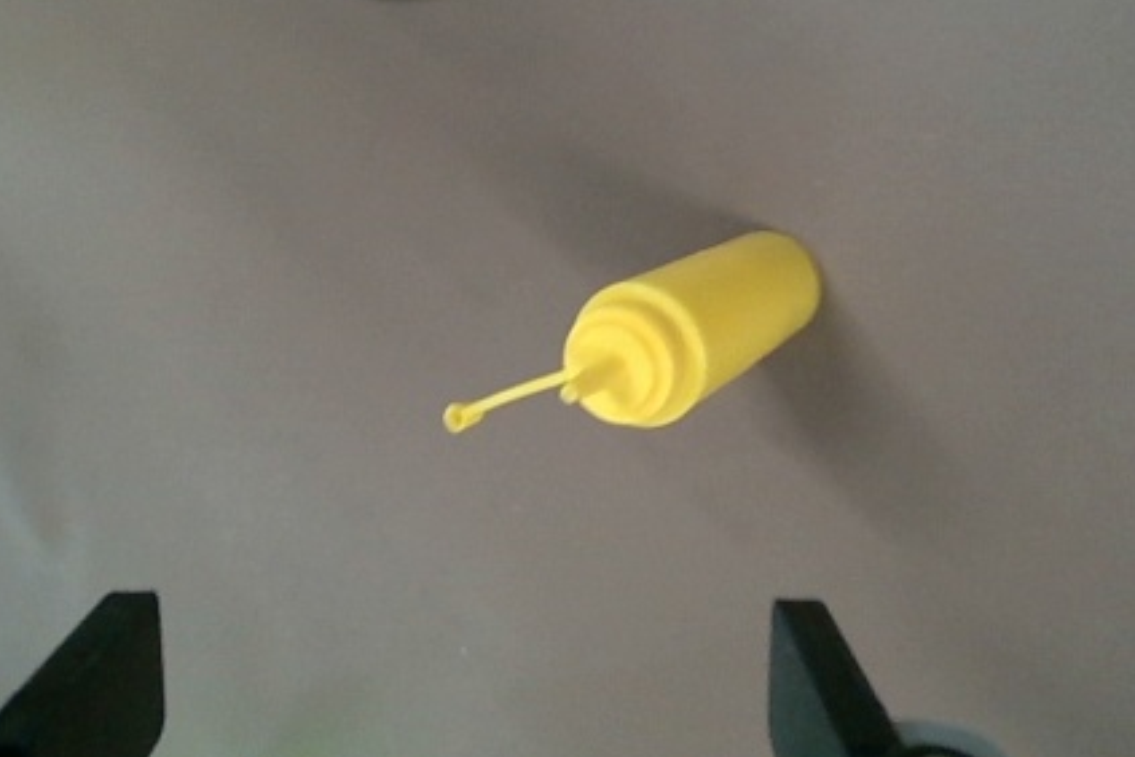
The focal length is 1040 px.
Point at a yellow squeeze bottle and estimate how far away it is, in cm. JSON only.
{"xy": [672, 334], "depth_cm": 31.4}
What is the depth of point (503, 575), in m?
0.541
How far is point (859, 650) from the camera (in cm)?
44.0
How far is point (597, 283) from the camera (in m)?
0.490
